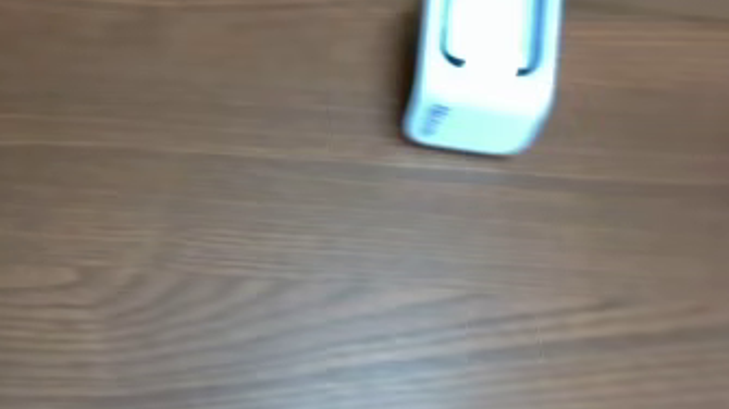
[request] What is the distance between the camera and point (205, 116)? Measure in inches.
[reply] 19.9in, roughly.
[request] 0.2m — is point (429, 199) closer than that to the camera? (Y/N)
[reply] N
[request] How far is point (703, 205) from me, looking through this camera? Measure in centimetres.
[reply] Looks like 55.5cm.
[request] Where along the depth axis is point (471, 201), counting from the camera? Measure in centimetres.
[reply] Estimated at 51.8cm.
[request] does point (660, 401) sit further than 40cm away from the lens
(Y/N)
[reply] Y
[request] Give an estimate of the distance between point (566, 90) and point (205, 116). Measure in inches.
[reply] I get 11.1in.
